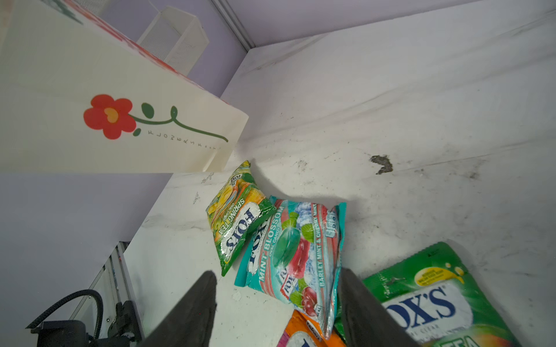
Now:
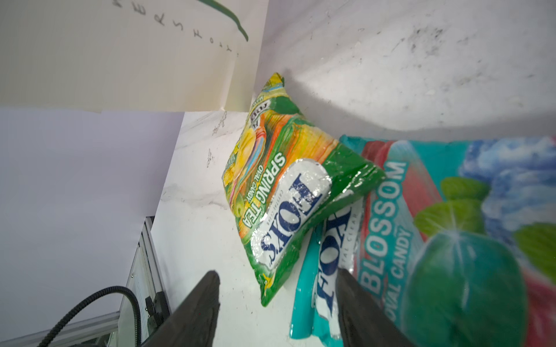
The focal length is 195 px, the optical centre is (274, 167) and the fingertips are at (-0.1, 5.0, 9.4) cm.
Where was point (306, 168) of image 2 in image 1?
[252, 206]
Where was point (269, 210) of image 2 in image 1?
[233, 225]
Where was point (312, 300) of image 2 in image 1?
[247, 266]
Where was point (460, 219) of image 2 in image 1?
[291, 223]
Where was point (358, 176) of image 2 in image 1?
[269, 210]
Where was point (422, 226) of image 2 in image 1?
[282, 226]
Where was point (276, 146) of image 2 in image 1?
[241, 195]
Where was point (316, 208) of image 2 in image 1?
[253, 222]
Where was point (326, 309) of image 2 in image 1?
[252, 266]
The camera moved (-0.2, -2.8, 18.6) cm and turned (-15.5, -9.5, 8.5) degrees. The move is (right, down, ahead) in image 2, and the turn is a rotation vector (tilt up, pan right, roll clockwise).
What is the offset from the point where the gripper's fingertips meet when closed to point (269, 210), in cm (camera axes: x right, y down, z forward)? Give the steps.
In image 1: (233, 225)
Lens distortion: small, but non-square pixels can throw off triangulation
Estimated depth ≈ 14.4 cm
Right of the camera ≈ -0.4 cm
Down from the camera ≈ 2.9 cm
Offset = (right, down, depth) - fingertips = (-0.4, 2.9, 14.4) - (-0.1, 5.0, 9.4) = (-0.3, -2.1, 5.0) cm
Is that point where the fingertips would close? no
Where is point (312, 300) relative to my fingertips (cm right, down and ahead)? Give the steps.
In image 1: (247, 266)
Lens distortion: small
With the camera's turn undone = (247, 266) rotated by (15.5, 9.5, -8.5) degrees = (290, 207)
Shift in y = 207 - 300 = -93 px
Pixels from centre = 207 - 167 = 40 px
Depth = (focal length × move down - pixels from centre × move ahead) / shift = (195 × (-2.8) - 40 × 18.6) / (-93) = (-546 - 744) / (-93) = -1290 / (-93) = 13.9 cm
Right of the camera ≈ 2.7 cm
Down from the camera ≈ 8.9 cm
Offset = (right, down, depth) - fingertips = (2.7, 8.9, 13.9) - (-0.1, 5.0, 9.4) = (2.8, 3.9, 4.5) cm
Is that point where the fingertips would close? no
